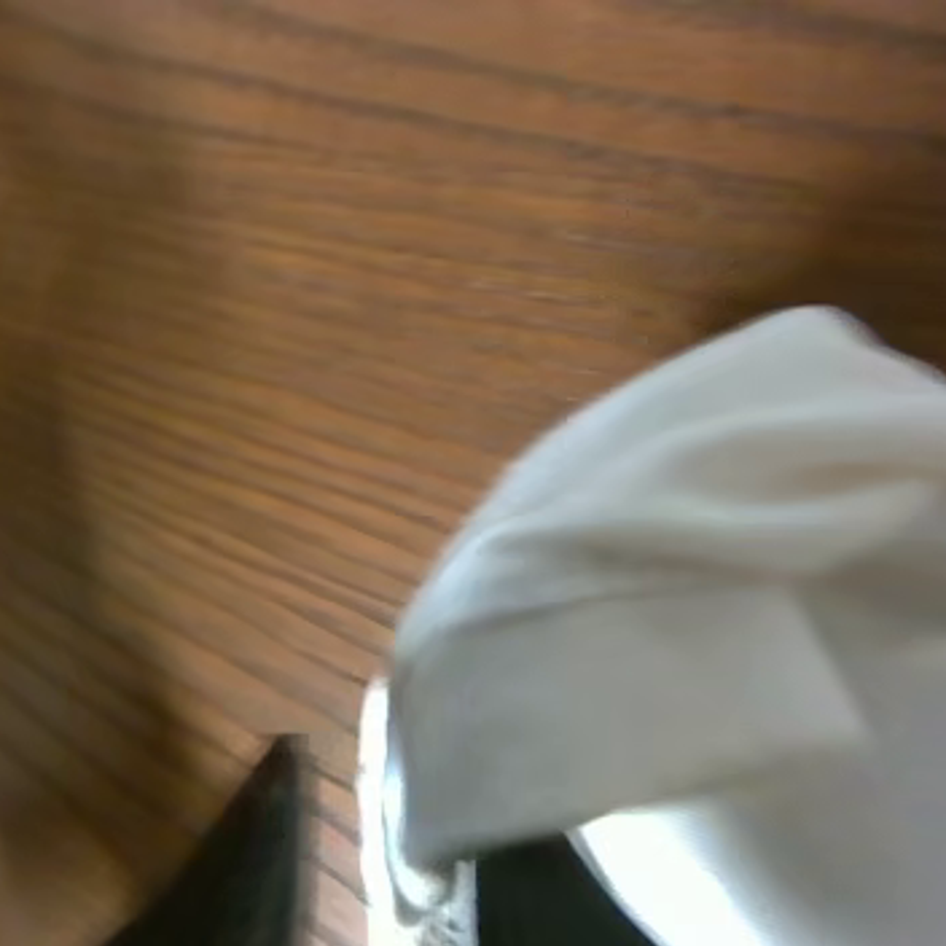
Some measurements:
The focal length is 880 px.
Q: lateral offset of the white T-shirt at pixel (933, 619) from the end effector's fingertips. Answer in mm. Right 82mm.
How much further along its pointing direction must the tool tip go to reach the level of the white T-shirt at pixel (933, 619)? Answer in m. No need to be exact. About 0.04m.
